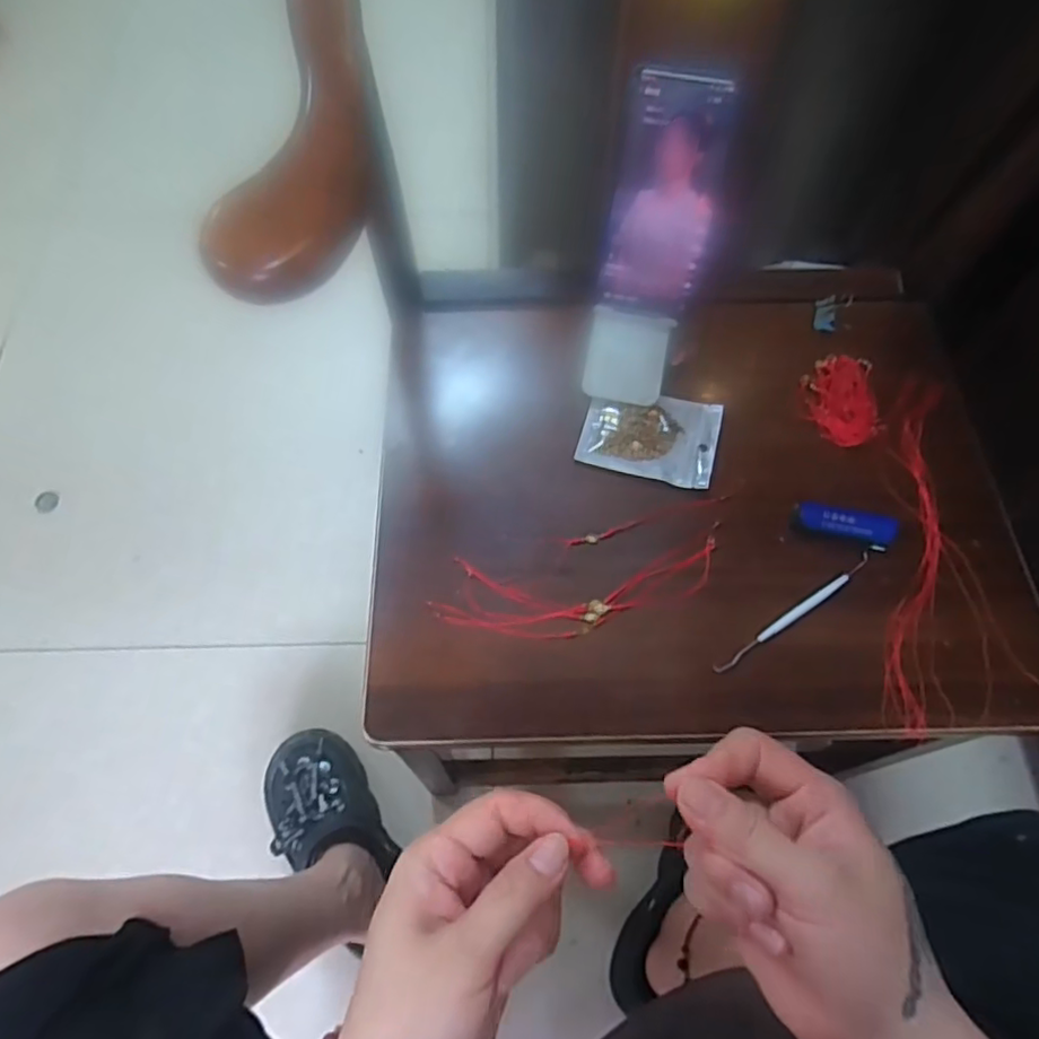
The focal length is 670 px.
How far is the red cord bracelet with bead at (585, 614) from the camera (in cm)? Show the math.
Edge pixels: (430, 609), (709, 578)
Physical size parallel to the image plane ≈ 20.3 cm
Size in pixels = sqrt((709 - 430)^2 + (609 - 578)^2) = 281 px
Distance from the camera = focal length * physical size / size in pixels = 670 * 20.3 / 281 = 48.4 cm
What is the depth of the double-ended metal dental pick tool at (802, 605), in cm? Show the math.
Edge pixels: (717, 673), (882, 547)
Physical size parallel to the image plane ≈ 14.7 cm
Size in pixels = sqrt((882 - 717)^2 + (673 - 547)^2) = 208 px
Distance from the camera = focal length * physical size / size in pixels = 670 * 14.7 / 208 = 47.4 cm
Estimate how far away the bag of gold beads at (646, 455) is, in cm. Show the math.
Edge pixels: (582, 426), (717, 450)
Physical size parallel to the image plane ≈ 11.1 cm
Size in pixels = sqrt((717 - 582)^2 + (450 - 426)^2) = 137 px
Distance from the camera = focal length * physical size / size in pixels = 670 * 11.1 / 137 = 54.3 cm
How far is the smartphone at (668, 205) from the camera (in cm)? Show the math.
Edge pixels: (690, 67), (647, 310)
Physical size parallel to the image plane ≈ 18.1 cm
Size in pixels = sqrt((690 - 647)^2 + (310 - 67)^2) = 247 px
Distance from the camera = focal length * physical size / size in pixels = 670 * 18.1 / 247 = 49.1 cm
